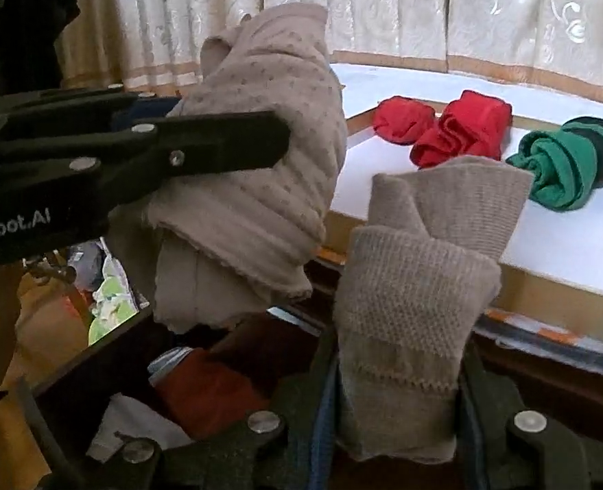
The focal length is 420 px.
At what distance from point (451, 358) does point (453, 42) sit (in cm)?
72.7

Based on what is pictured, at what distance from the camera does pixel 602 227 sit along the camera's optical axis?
0.24m

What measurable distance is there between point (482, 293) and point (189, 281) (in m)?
0.09

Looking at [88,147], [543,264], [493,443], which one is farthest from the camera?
[543,264]

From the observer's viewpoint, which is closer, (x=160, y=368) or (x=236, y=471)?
(x=236, y=471)

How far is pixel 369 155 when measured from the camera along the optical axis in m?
0.39

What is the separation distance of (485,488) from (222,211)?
0.11 meters

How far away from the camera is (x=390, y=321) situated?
0.10m

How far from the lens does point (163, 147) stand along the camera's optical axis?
11.7 cm

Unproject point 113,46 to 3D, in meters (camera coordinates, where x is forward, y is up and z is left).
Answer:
(1.355, 0.720, 0.746)

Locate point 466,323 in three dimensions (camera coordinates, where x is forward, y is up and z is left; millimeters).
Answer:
(94, -19, -39)

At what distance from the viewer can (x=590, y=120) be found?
309 millimetres

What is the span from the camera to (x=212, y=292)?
5.42 inches

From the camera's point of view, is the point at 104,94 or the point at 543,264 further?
the point at 543,264

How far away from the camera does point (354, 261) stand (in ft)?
0.36

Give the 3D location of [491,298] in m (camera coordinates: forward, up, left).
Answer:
(0.099, -0.014, -0.048)

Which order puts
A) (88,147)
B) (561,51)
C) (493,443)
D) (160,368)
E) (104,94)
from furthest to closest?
(561,51)
(160,368)
(104,94)
(88,147)
(493,443)

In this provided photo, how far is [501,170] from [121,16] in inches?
60.08

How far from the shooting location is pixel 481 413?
0.08m

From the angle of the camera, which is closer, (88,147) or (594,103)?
(88,147)

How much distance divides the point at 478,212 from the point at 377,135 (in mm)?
341

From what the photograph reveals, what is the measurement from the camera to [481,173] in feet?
0.36

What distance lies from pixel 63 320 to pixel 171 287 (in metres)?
1.59
